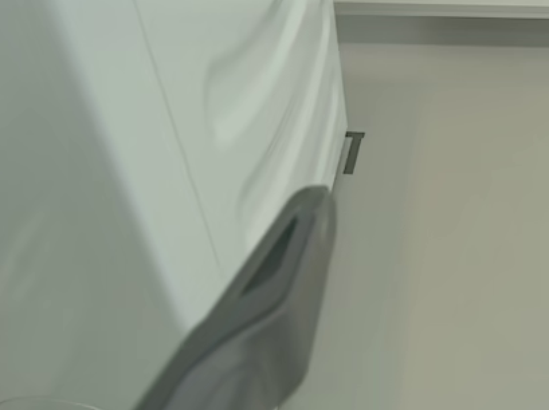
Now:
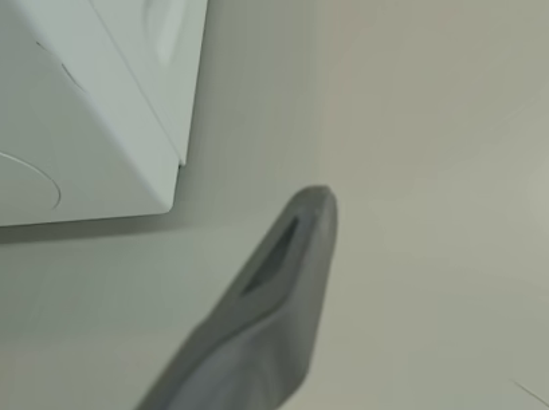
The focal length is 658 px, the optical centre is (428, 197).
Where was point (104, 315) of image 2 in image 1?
out of view
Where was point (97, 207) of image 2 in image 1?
out of view
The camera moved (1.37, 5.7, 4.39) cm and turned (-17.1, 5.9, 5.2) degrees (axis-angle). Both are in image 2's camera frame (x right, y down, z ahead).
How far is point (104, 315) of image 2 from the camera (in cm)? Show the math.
Same point in image 1: out of view, so can't triangulate
Depth ≈ 43.7 cm
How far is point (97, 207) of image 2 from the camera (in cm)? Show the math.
Same point in image 1: out of view, so can't triangulate
Depth ≈ 42.4 cm
